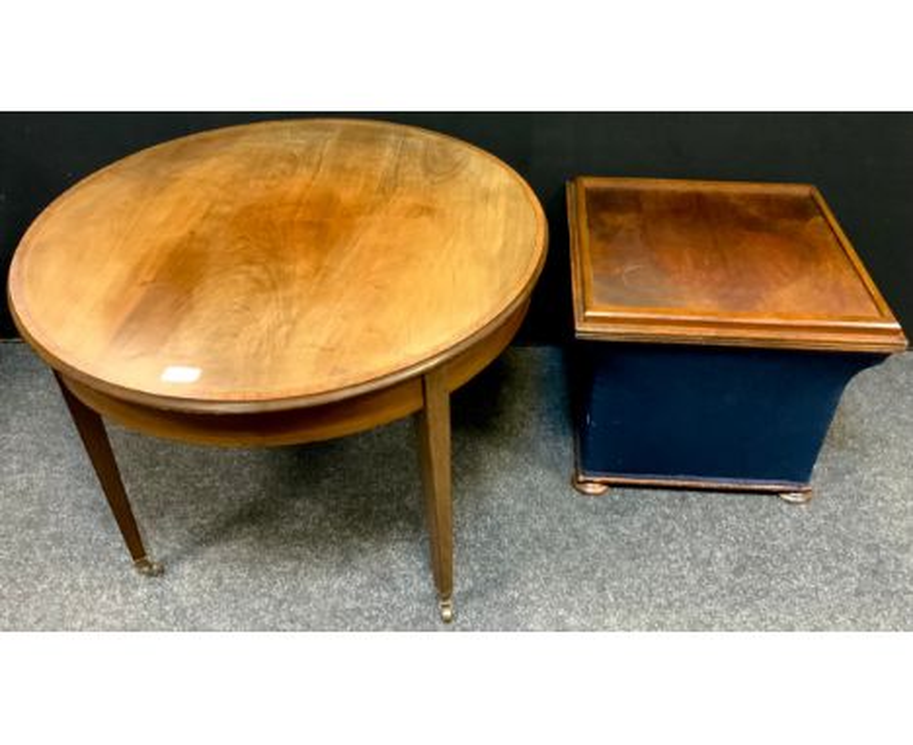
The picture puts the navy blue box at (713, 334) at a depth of 1.64 m.
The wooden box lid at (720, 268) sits 1.73 m from the camera.
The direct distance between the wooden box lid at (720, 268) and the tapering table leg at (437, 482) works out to 0.58 m.
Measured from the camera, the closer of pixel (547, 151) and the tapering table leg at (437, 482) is the tapering table leg at (437, 482).
